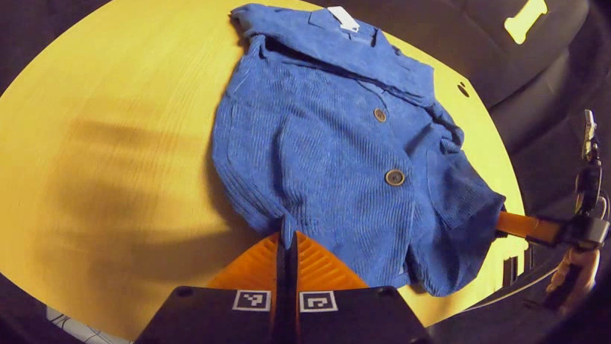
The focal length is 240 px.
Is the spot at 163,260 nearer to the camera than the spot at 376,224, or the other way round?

The spot at 163,260

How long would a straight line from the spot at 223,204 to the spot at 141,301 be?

0.105 m

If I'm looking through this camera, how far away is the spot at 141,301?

0.111 m

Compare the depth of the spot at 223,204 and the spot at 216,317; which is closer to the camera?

The spot at 216,317

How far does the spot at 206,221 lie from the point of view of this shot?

0.154 m

